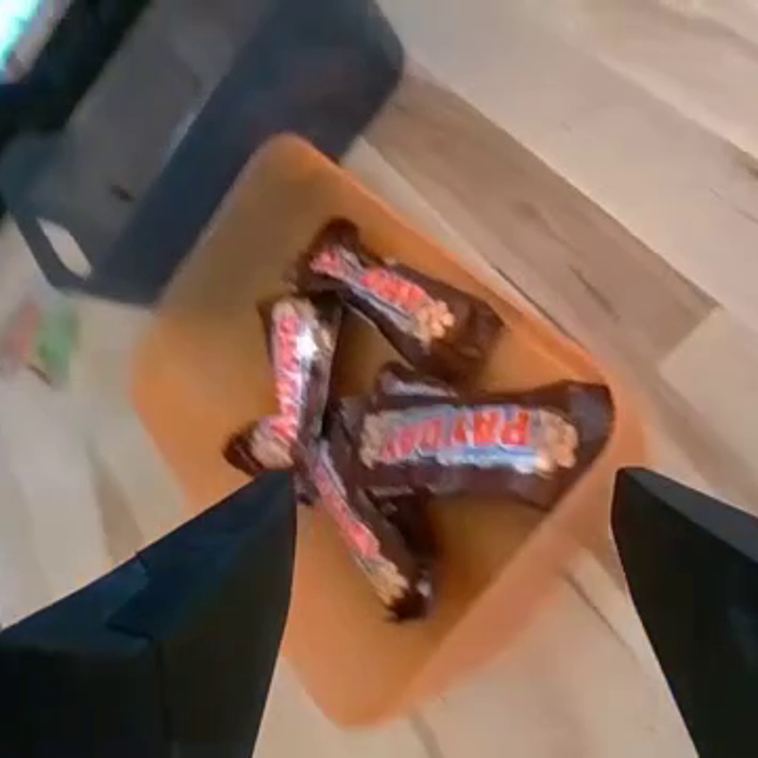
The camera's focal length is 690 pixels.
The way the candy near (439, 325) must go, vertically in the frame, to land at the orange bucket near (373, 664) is down.
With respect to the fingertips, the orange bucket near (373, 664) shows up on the left side of the frame.
